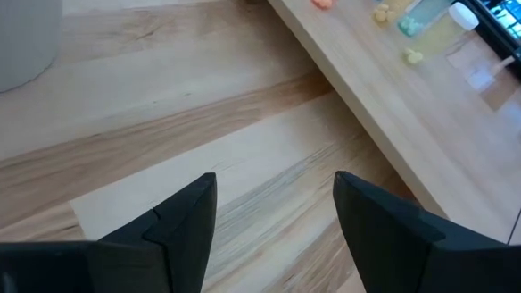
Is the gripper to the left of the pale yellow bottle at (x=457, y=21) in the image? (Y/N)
Y
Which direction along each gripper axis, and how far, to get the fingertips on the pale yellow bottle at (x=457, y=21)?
167 mm to the right, 63 mm up and 166 mm forward
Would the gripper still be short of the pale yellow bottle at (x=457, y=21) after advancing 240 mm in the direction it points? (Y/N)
N
